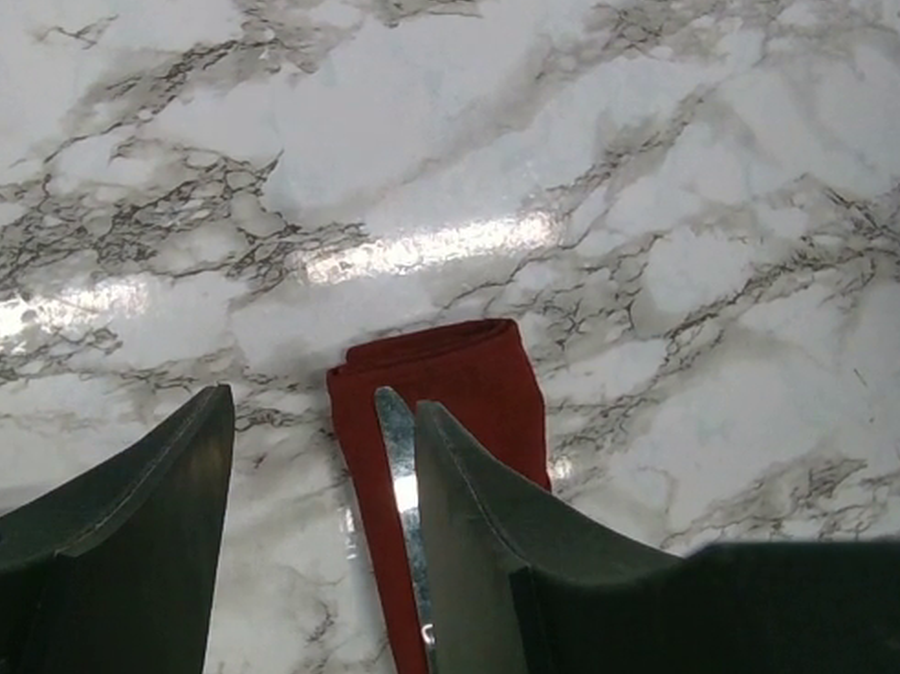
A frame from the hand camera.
Q: lateral offset of the slim silvery metal utensil near [395, 414] from the end effector's fingertips. (in m) Answer: right by 0.026 metres
After going 0.05 metres forward, am I still short of the slim silvery metal utensil near [395, 414]? Return a boolean. Answer: true
